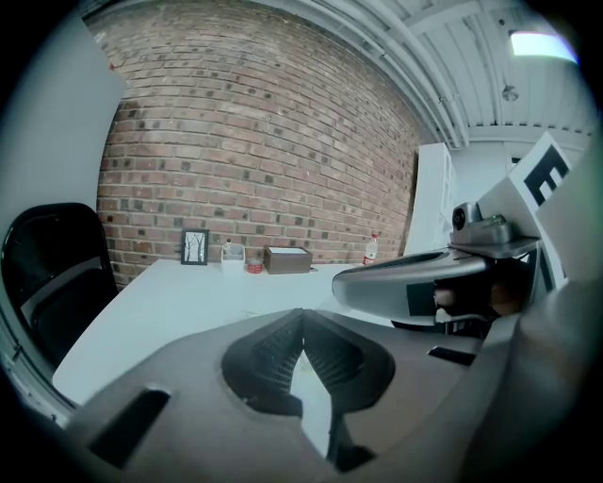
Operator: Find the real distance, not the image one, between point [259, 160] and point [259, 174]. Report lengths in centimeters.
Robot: 6.0 centimetres
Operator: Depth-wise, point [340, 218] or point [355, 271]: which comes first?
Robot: point [355, 271]
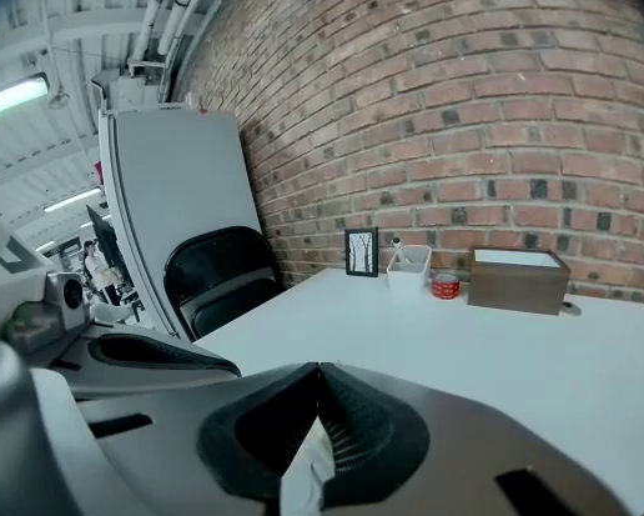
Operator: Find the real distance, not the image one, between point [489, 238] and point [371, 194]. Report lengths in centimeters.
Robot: 33.3 centimetres
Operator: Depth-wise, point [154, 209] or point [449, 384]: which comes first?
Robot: point [449, 384]
